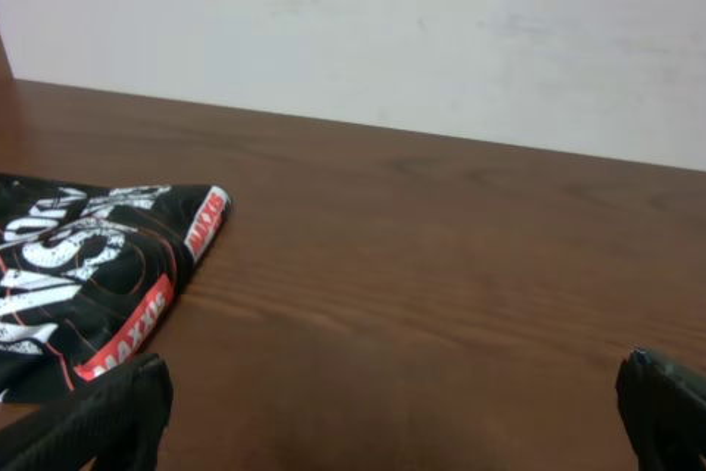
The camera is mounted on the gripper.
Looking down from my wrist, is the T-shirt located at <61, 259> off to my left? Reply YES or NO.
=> YES
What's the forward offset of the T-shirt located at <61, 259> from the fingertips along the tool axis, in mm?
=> about 165 millimeters
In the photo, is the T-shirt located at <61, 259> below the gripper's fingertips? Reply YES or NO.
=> NO
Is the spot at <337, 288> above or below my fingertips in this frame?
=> above
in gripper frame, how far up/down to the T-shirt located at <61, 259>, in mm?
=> 78 millimeters down
